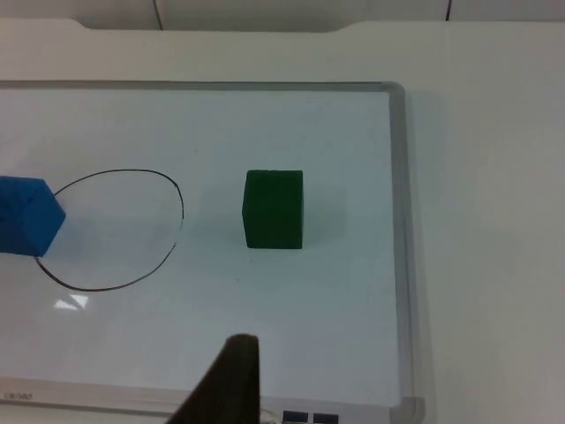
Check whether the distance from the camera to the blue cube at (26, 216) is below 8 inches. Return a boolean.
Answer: False
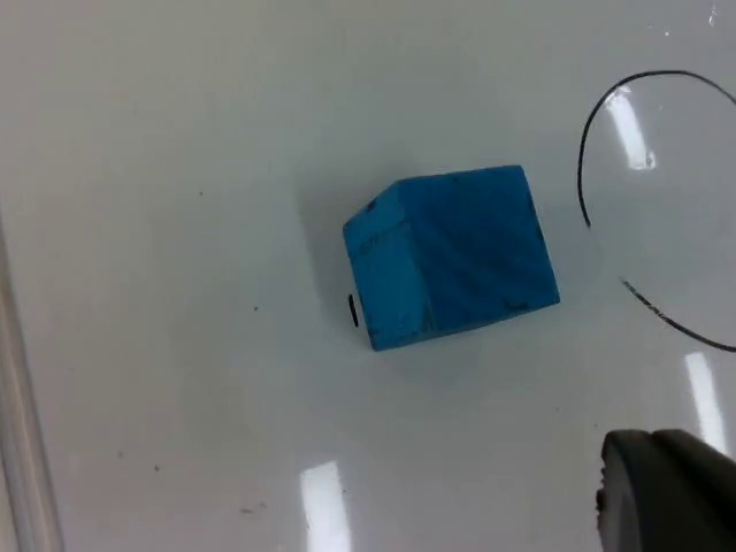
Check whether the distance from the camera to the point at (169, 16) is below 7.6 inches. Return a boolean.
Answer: False
